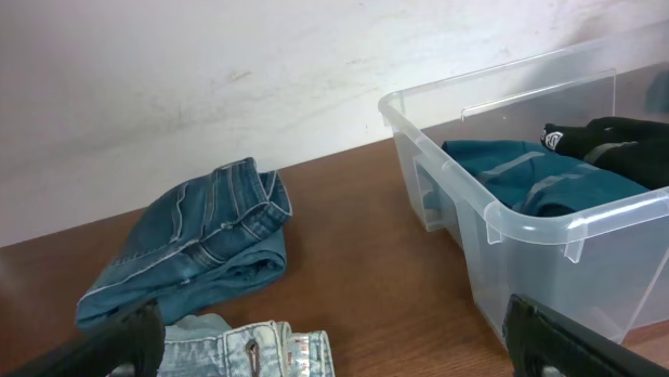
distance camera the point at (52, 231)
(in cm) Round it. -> 62cm
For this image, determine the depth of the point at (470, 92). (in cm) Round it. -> 39cm
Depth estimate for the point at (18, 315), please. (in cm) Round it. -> 43cm
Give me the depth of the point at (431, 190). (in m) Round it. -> 0.36m
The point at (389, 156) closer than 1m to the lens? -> yes
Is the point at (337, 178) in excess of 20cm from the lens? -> yes
